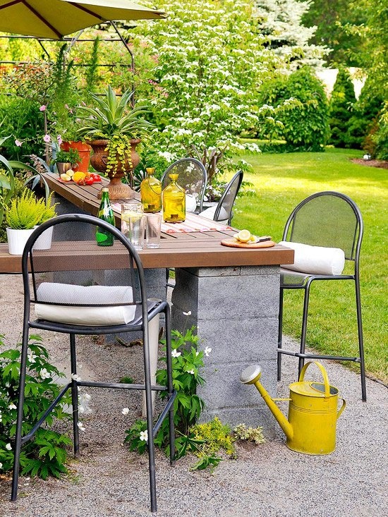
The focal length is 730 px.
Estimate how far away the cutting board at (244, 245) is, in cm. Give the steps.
Endpoints: (220, 243), (275, 244)
Physical size ≈ 22.6 cm
Apparent size = sqrt((275 - 220)^2 + (244 - 243)^2) = 55 px
Distance from the camera = focal length * physical size / apparent size = 730 * 22.6 / 55 = 300.0 cm
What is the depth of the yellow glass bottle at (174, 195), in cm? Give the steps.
Endpoints: (173, 173), (174, 223)
Physical size ≈ 25.0 cm
Apparent size = sqrt((174 - 173)^2 + (223 - 173)^2) = 50 px
Distance from the camera = focal length * physical size / apparent size = 730 * 25.0 / 50 = 365.0 cm
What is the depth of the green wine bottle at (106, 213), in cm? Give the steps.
Endpoints: (106, 187), (104, 246)
Physical size ≈ 24.1 cm
Apparent size = sqrt((106 - 104)^2 + (246 - 187)^2) = 59 px
Distance from the camera = focal length * physical size / apparent size = 730 * 24.1 / 59 = 298.2 cm
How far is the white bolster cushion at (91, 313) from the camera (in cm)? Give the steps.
Endpoints: (35, 304), (136, 309)
Physical size ≈ 35.2 cm
Apparent size = sqrt((136 - 35)^2 + (309 - 304)^2) = 101 px
Distance from the camera = focal length * physical size / apparent size = 730 * 35.2 / 101 = 254.4 cm
